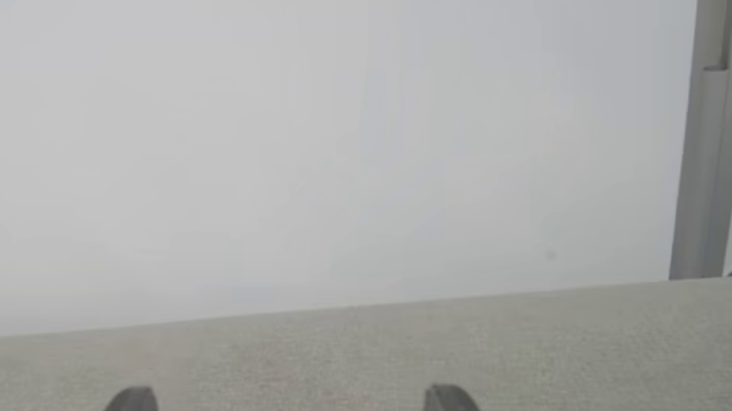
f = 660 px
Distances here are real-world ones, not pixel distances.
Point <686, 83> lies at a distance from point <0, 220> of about 24.0 inches.
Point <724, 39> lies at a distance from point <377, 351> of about 16.0 inches.
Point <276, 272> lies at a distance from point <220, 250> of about 2.2 inches.
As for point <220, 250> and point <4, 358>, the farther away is point <220, 250>.
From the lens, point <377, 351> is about 15.1 inches away.
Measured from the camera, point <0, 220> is 22.6 inches away.
